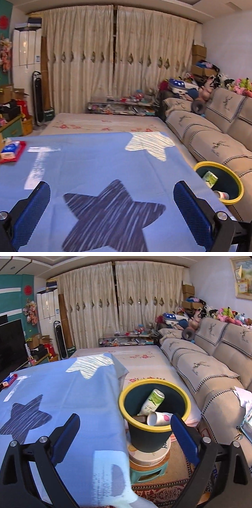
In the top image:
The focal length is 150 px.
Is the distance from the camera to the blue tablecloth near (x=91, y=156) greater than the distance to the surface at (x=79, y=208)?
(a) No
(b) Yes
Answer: (b) Yes
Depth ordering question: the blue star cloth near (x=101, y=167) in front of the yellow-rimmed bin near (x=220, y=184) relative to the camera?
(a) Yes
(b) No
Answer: (a) Yes
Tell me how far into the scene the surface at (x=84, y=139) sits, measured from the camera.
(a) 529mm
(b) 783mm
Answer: (a) 529mm
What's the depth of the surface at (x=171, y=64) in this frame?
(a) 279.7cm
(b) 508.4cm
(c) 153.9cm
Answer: (a) 279.7cm
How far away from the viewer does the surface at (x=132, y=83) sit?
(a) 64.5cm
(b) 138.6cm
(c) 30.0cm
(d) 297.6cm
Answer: (d) 297.6cm
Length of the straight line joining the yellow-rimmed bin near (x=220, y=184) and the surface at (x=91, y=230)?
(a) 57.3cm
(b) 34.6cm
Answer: (a) 57.3cm
